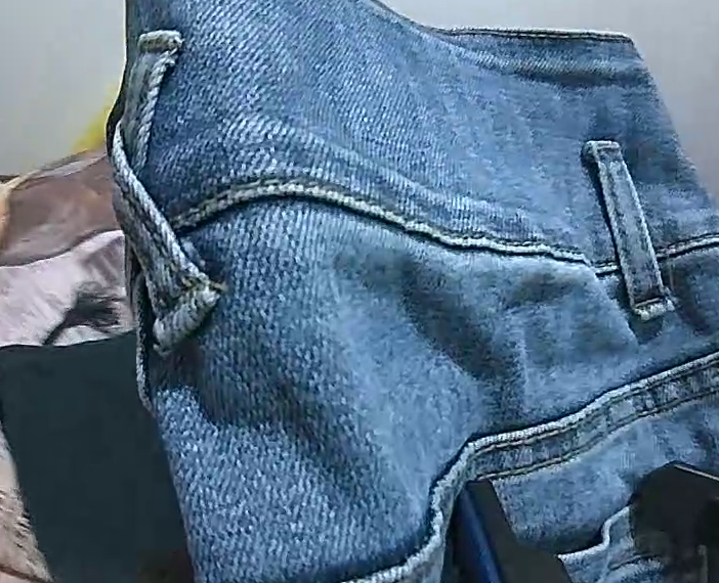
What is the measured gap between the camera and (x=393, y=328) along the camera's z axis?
0.334 ft

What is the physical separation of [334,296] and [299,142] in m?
0.023

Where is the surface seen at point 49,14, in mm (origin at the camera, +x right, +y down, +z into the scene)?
(-657, -608, 1140)

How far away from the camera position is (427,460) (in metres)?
0.100

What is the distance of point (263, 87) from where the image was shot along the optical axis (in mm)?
90

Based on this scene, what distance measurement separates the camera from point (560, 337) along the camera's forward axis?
0.439 ft

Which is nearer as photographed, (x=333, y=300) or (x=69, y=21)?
(x=333, y=300)

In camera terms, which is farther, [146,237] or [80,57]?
[80,57]

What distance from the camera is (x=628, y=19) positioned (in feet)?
4.777

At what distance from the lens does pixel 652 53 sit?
153.3 cm

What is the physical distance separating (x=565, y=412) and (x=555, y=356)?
13 millimetres

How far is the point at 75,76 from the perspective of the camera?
124.3 centimetres

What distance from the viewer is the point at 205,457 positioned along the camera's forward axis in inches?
3.09

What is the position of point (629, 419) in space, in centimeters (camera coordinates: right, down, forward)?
(6.7, 3.1, 14.3)

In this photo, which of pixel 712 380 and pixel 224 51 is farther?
pixel 712 380

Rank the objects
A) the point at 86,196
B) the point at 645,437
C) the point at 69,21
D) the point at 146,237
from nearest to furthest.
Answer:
the point at 146,237 → the point at 645,437 → the point at 86,196 → the point at 69,21

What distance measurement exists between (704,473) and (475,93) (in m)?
0.110

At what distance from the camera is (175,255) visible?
0.265ft

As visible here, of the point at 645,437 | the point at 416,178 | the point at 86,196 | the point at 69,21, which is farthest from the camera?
the point at 69,21

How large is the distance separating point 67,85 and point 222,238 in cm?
140.7

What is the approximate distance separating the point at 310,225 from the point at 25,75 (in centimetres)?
142.3

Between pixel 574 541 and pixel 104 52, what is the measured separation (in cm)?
138.7

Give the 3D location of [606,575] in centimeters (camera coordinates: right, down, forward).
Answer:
(6.0, 6.7, 13.1)
